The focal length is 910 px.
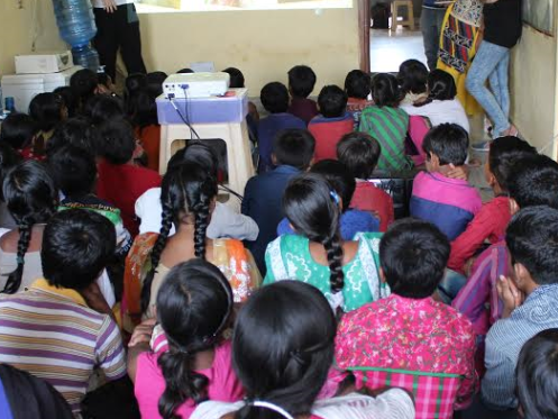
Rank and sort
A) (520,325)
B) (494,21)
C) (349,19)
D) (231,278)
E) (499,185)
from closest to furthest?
(520,325)
(231,278)
(499,185)
(494,21)
(349,19)

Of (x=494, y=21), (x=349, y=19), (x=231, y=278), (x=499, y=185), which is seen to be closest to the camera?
(x=231, y=278)

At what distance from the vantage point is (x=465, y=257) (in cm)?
272

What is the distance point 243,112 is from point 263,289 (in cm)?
294

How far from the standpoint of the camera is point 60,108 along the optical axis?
14.2 ft

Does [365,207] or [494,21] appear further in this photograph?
[494,21]

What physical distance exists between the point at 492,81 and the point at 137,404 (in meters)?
4.31

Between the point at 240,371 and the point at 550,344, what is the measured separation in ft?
1.56

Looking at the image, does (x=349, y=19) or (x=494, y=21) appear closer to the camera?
(x=494, y=21)

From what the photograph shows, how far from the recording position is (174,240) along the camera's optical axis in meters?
2.39

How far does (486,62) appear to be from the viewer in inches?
219

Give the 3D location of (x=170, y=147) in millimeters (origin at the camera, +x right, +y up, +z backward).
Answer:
(-512, 291, -4289)

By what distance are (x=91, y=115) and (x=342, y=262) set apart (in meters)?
2.18

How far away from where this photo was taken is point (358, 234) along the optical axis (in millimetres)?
2231

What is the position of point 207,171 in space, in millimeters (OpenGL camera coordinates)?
(-200, 106, -2537)

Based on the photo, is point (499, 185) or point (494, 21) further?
point (494, 21)

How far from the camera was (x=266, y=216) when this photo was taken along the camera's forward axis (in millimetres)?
3192

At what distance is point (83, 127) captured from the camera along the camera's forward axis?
3487 millimetres

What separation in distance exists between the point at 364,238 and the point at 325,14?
200 inches

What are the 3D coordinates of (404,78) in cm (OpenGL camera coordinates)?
(64, 67, -462)

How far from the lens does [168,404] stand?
158cm

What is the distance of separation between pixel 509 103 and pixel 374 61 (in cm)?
383

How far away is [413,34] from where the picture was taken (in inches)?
471
